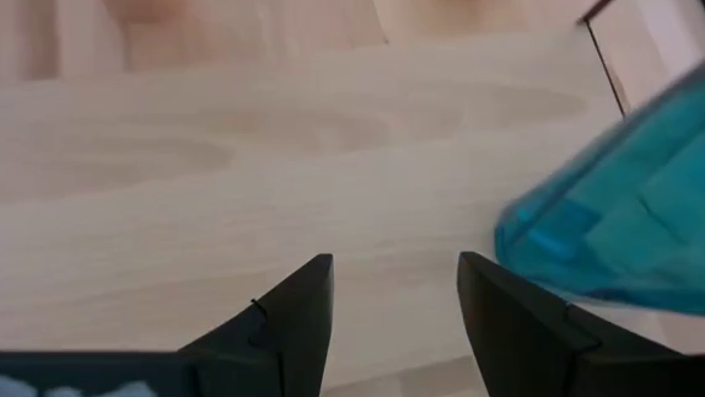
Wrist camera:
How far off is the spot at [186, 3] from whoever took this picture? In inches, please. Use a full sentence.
From where the picture was taken, the spot at [186, 3] is about 11.9 inches away.

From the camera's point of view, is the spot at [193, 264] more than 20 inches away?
No

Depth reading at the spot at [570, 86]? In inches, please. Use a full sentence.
The spot at [570, 86] is at a depth of 10.4 inches.

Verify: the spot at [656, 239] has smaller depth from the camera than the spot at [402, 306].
Yes

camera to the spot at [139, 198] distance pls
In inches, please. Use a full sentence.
In this image, the depth of the spot at [139, 198] is roughly 8.5 inches.

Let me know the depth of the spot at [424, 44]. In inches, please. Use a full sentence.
The z-distance from the camera to the spot at [424, 44] is 10.3 inches.

